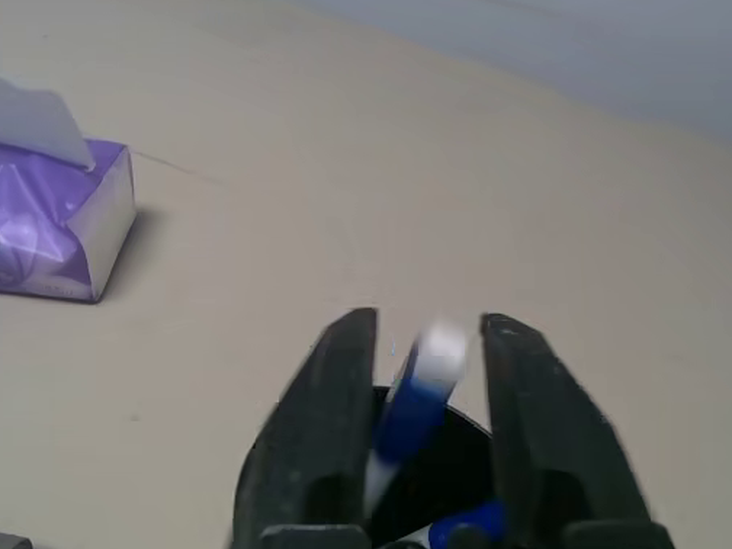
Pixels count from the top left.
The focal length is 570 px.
1. What's nearer the camera in this picture, the point at (721,308) or the point at (606,215)?
A: the point at (606,215)
B: the point at (721,308)
B
2. What's nearer the camera in this picture, the point at (315,490) or the point at (414,272)?
A: the point at (315,490)
B: the point at (414,272)
A
3. What's nearer the camera in this picture, the point at (105,106) or the point at (251,39)?
A: the point at (251,39)
B: the point at (105,106)
B
4. What is the distance between the camera and the point at (114,115)?
A: 52 centimetres
B: 108 centimetres
A
